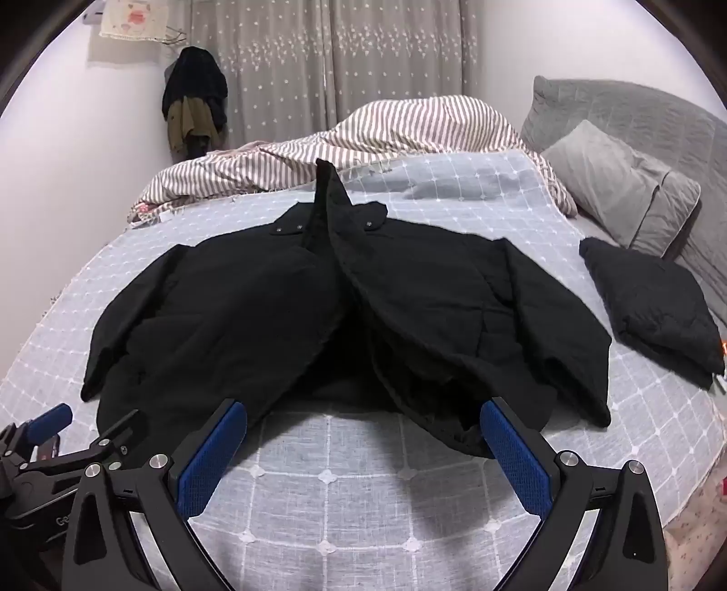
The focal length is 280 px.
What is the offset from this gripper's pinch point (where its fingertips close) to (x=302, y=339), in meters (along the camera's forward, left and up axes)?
(0.127, 0.058, 0.015)

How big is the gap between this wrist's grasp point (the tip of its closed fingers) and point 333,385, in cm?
14.5

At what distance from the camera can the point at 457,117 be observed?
0.821 metres

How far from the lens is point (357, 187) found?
78.2 centimetres

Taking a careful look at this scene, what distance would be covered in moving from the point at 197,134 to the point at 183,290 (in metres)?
1.998

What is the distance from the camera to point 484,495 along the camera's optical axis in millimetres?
190

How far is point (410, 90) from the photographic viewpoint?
1687 mm

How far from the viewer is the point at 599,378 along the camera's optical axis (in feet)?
0.754

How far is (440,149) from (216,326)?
85.2 cm

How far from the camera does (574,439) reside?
21.5 centimetres

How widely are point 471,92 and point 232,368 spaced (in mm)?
2626

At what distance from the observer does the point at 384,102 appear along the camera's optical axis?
0.844 metres

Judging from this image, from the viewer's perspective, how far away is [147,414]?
23.1cm

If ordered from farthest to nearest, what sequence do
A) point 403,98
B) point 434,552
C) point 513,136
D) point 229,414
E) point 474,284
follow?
point 403,98 → point 513,136 → point 474,284 → point 434,552 → point 229,414

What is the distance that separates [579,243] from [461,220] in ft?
1.103

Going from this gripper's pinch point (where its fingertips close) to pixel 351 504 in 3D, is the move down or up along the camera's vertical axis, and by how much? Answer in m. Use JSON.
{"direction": "down", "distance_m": 0.120}

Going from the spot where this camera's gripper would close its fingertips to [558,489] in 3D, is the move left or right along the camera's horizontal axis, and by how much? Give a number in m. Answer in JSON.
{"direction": "right", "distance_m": 0.051}

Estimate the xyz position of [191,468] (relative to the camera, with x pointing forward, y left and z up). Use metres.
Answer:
(0.060, 0.049, -0.043)

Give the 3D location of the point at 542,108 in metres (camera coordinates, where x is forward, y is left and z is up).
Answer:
(1.002, -1.014, 1.183)

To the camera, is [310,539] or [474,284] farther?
[474,284]

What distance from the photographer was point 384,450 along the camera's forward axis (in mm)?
229

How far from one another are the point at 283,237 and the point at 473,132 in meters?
0.869

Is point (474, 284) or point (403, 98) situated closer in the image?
point (474, 284)

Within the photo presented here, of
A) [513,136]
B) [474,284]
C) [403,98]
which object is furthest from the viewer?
[403,98]

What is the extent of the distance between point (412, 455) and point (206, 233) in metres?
0.711

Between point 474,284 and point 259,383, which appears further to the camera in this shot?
point 474,284

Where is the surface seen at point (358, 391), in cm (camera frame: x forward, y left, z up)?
(26.2, 0.5, -7.2)
